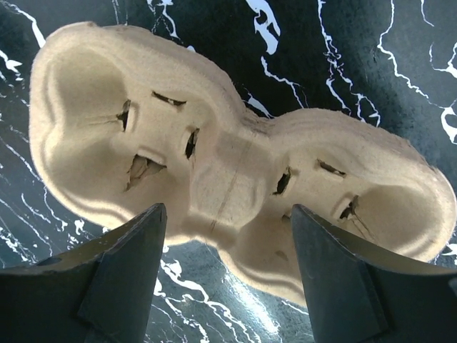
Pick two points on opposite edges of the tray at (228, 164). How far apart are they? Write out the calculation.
True size ≈ 21.3 cm
Opposite edges: (30, 89), (435, 255)
Size in pixels = √((435 - 30)² + (255 - 89)²) = 438 px
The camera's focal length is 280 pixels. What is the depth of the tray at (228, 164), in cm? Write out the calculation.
Distance from the camera = focal length × true size / size in pixels = 280 × 21.3 / 438 = 13.6 cm
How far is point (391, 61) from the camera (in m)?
0.16
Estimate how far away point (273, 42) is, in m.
0.17
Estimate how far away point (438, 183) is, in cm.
12.0
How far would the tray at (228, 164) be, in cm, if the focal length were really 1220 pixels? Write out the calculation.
Distance from the camera = focal length × true size / size in pixels = 1220 × 21.3 / 438 = 59.3 cm
